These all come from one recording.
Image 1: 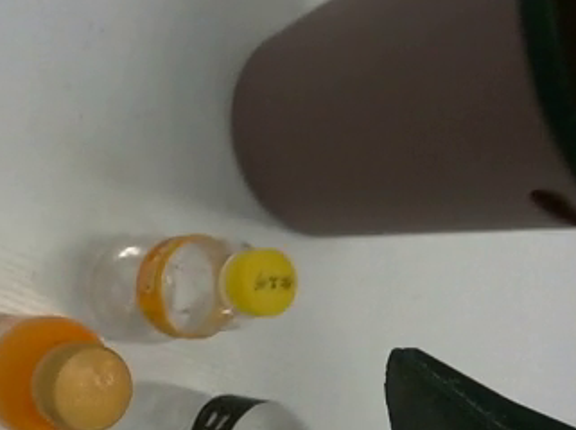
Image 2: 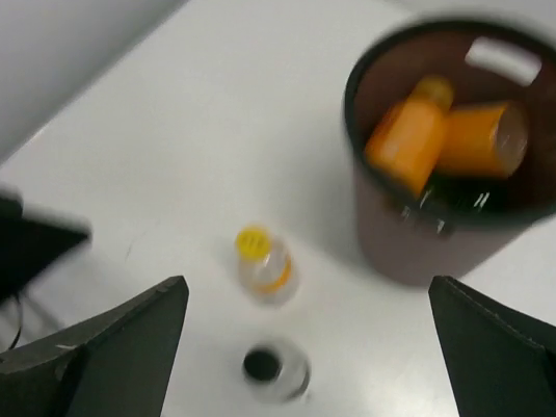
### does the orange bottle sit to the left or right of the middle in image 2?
right

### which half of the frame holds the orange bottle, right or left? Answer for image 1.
left

